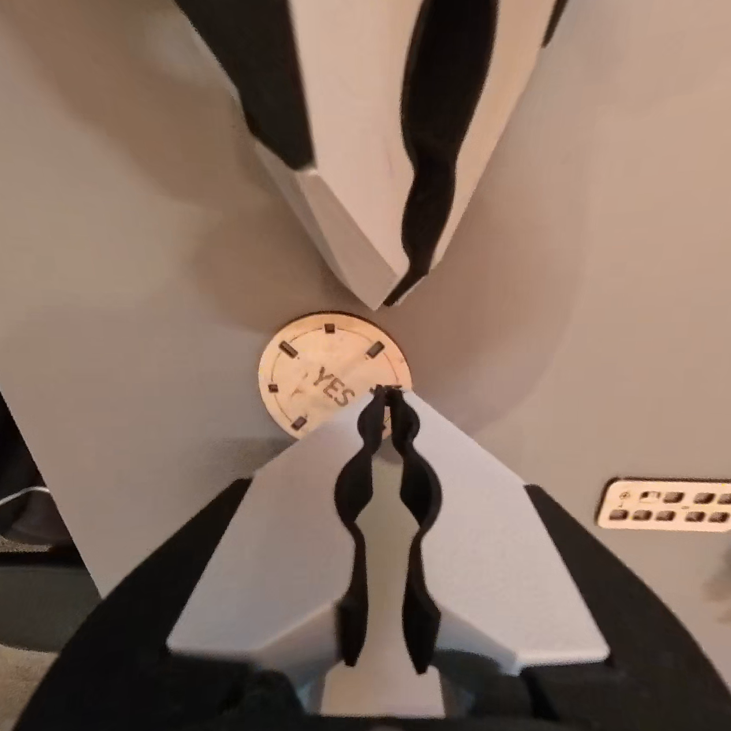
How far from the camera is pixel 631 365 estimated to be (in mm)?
151

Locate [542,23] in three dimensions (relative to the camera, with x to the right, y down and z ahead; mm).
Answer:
(33, -61, 94)

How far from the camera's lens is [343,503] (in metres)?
0.09

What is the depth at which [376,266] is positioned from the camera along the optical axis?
4.27 inches

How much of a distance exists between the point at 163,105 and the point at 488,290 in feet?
0.33

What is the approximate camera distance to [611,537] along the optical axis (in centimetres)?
18.2

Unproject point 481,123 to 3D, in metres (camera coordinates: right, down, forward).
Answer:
(0.023, -0.045, 0.098)

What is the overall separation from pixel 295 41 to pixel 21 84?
11.2cm

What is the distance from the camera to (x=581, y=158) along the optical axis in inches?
5.12

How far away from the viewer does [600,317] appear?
0.15 metres

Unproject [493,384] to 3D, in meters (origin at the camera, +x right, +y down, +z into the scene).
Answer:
(0.045, 0.008, 0.159)

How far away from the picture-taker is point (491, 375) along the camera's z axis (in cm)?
15.8

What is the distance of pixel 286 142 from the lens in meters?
0.07

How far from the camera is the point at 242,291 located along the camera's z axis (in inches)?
6.07

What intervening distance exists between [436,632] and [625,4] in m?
0.14
